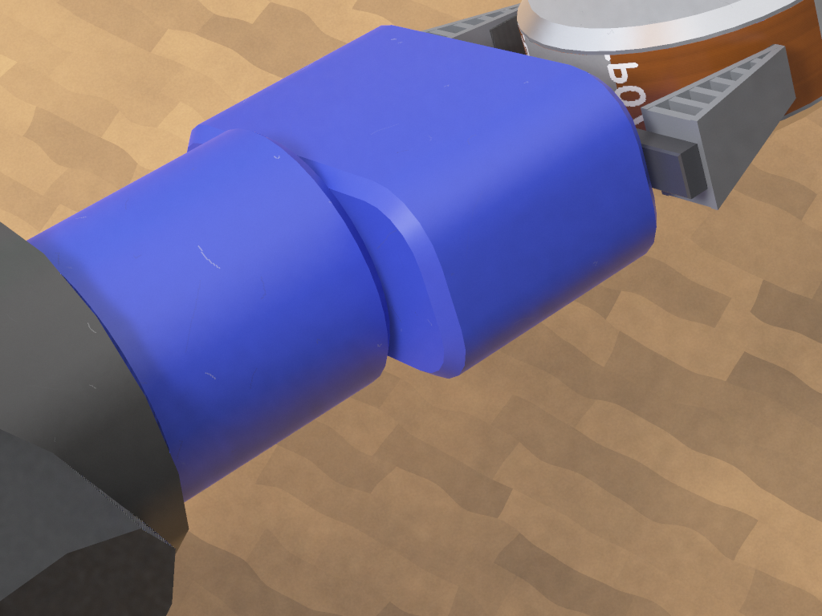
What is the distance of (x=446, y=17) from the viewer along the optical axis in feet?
2.250

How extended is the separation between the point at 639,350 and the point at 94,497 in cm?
28.5

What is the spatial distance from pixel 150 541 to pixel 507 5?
1.141 ft

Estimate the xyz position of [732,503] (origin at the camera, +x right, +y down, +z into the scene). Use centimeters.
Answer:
(9.7, 5.9, 60.6)

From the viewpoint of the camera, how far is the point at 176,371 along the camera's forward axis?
404 mm

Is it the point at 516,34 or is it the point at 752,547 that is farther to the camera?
the point at 752,547

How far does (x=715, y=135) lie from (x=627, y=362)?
0.197 metres

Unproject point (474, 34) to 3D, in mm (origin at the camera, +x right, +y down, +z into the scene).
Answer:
(16, -71, 522)

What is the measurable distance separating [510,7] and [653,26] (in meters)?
0.073

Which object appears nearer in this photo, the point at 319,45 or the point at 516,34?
the point at 516,34

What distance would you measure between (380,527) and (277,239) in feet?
0.669

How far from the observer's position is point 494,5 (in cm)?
68.8

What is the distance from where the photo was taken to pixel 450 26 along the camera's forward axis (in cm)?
52.9

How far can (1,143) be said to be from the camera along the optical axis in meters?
0.666

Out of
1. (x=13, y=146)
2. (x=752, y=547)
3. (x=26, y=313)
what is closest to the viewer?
(x=26, y=313)

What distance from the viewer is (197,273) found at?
41.0cm

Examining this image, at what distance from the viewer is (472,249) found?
0.416m

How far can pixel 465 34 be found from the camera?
520 millimetres

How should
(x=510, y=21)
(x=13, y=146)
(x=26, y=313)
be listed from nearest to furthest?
(x=26, y=313) → (x=510, y=21) → (x=13, y=146)

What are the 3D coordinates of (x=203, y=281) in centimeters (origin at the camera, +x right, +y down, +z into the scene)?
(-4.3, -0.5, 41.0)

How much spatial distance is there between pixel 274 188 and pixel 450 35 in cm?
11.4

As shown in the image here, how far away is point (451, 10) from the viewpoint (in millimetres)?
687

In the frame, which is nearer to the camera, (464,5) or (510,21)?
(510,21)
